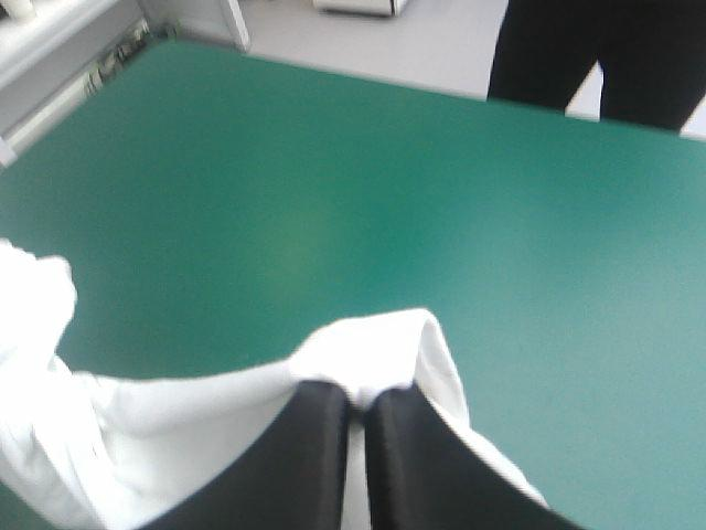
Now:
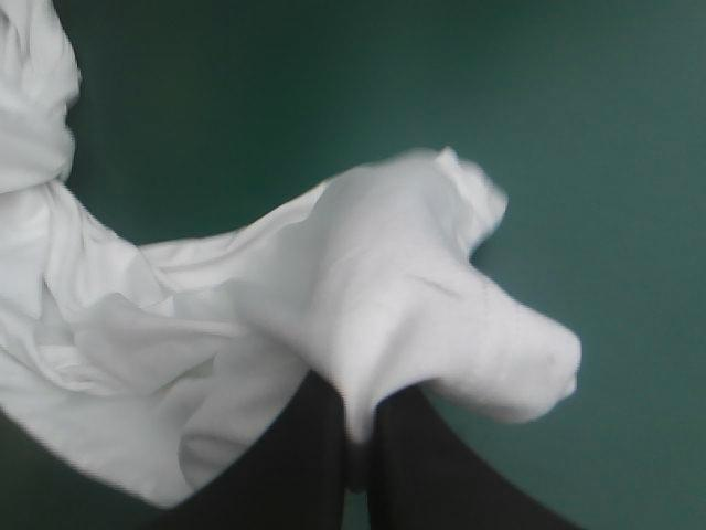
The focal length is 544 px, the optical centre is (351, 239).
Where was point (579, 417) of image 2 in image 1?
out of view
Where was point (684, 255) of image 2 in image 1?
out of view
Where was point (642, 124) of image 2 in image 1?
out of view
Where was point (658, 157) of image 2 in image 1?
out of view
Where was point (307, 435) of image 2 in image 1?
on the gripper
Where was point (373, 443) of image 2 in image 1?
on the gripper
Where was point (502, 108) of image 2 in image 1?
[596, 318]
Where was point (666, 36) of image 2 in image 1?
out of view
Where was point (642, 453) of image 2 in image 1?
out of view
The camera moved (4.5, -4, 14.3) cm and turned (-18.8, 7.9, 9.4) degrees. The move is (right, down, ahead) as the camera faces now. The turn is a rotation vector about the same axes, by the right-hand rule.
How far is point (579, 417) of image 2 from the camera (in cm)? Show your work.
Same point in image 1: out of view, so can't triangulate
Estimated depth: about 35.2 cm
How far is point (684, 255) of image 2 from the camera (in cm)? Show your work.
Same point in image 1: out of view, so can't triangulate
Estimated depth: about 36.9 cm
